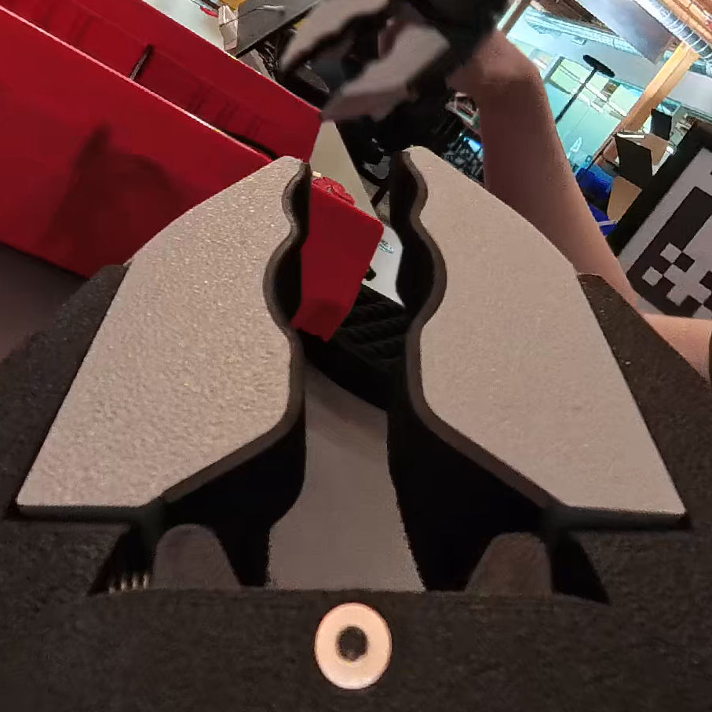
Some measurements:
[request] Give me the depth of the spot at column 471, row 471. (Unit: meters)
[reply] about 0.072 m
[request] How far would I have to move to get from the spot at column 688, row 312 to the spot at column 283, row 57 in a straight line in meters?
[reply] about 0.625 m
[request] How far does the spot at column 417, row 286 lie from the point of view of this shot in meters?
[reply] about 0.099 m
